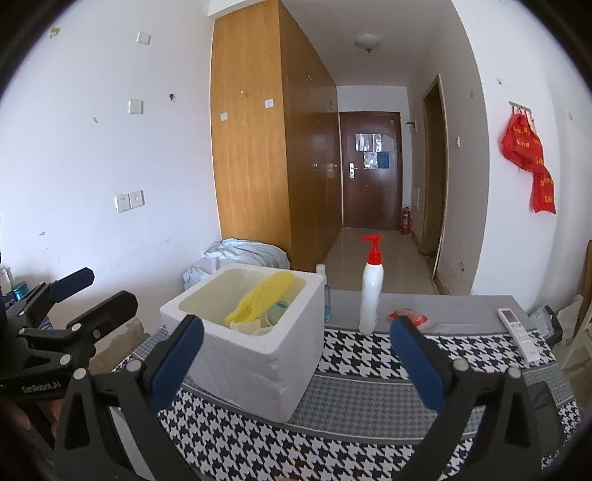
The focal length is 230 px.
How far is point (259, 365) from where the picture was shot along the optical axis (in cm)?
20.5

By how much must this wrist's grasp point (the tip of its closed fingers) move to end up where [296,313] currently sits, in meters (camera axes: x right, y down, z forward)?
(-0.001, 0.034, 0.122)

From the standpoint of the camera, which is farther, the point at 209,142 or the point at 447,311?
the point at 209,142

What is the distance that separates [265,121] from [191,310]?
1.38m

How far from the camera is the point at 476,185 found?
3.560 feet

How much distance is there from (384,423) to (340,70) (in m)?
3.62

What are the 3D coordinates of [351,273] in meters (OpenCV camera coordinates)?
(0.574, 0.223, 2.310)

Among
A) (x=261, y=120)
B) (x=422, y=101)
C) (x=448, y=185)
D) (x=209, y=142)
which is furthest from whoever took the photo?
(x=422, y=101)

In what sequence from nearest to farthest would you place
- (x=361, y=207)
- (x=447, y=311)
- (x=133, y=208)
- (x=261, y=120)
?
1. (x=447, y=311)
2. (x=133, y=208)
3. (x=261, y=120)
4. (x=361, y=207)

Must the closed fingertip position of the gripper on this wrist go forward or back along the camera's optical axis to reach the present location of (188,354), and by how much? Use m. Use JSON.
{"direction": "back", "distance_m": 0.042}

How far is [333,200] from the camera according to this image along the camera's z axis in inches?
119.87

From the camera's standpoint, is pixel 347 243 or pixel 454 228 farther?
pixel 347 243

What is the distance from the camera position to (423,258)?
2514mm

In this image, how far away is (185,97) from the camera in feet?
3.66

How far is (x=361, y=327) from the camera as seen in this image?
16.68 inches

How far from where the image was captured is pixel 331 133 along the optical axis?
9.010ft

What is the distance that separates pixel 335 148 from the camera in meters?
3.04

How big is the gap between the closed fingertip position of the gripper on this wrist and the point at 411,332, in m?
0.07

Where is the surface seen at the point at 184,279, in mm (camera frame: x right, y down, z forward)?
(-711, 176, 1310)

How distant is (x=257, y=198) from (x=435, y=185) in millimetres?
2098

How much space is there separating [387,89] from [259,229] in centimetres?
333.7

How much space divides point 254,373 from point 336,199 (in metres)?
3.24

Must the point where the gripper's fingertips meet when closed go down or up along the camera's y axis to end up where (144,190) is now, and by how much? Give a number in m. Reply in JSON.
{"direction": "up", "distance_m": 0.372}

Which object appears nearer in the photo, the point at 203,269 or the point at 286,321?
the point at 286,321

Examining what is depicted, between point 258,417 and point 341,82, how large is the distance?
13.423ft

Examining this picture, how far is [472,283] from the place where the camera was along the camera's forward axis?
1.14 m

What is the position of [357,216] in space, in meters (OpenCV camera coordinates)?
(1.063, -0.609, 3.802)
